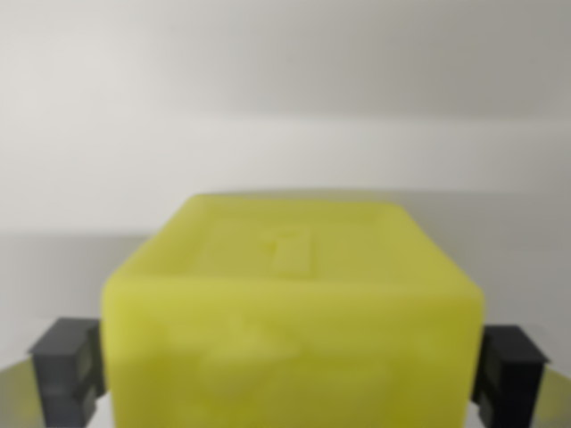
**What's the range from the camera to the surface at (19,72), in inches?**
The depth is 4.3in.

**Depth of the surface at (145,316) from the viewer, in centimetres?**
6.5cm or so.

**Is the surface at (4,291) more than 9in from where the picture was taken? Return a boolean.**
False

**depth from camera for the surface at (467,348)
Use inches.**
Somewhere near 2.6in.

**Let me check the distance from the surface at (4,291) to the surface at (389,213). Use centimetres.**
Looks like 10.5cm.

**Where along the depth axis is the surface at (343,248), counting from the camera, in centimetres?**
Roughly 8.9cm from the viewpoint.

